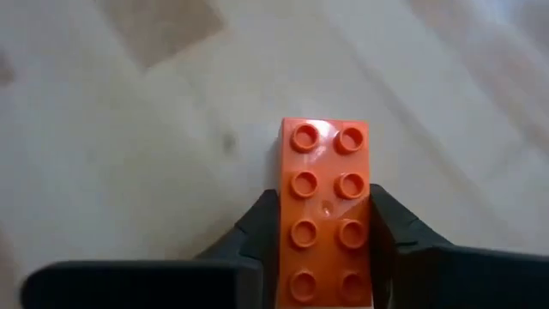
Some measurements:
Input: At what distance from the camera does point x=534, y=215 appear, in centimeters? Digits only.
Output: 12.6
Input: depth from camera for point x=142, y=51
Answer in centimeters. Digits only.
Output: 12.8
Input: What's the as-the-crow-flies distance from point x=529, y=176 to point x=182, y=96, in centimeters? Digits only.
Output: 16.7
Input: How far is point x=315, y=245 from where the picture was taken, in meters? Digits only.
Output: 0.088
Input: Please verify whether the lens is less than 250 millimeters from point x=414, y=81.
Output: yep
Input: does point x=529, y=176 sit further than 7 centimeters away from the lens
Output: yep
